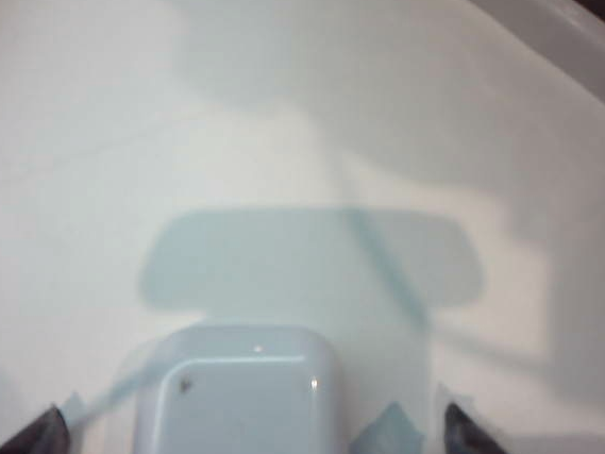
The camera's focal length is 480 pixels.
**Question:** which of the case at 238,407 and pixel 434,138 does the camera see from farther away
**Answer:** I'd go with pixel 434,138.

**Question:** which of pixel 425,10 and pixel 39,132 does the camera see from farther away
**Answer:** I'd go with pixel 425,10.

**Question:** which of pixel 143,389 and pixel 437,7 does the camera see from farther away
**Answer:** I'd go with pixel 437,7.

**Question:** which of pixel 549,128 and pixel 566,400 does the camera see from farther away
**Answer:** I'd go with pixel 549,128.

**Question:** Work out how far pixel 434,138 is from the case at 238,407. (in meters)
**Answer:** Roughly 0.089 m.

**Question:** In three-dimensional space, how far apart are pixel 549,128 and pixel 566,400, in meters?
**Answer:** Approximately 0.075 m.

